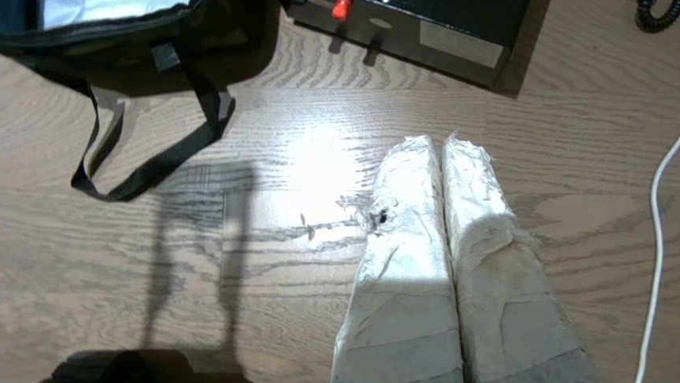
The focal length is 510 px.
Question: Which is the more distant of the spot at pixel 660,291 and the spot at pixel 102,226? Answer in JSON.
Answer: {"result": "spot at pixel 102,226"}

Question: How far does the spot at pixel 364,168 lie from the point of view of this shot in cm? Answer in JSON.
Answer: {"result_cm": 64.3}

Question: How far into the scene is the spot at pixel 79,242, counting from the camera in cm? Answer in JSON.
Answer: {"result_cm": 68.4}

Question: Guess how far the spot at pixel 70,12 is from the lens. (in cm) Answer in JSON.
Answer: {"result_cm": 71.0}

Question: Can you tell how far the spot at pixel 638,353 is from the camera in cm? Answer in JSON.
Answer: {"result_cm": 57.4}

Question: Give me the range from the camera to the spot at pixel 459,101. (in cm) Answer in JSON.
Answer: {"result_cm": 63.6}

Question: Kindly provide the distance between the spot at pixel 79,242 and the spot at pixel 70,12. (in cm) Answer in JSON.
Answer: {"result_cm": 30.5}

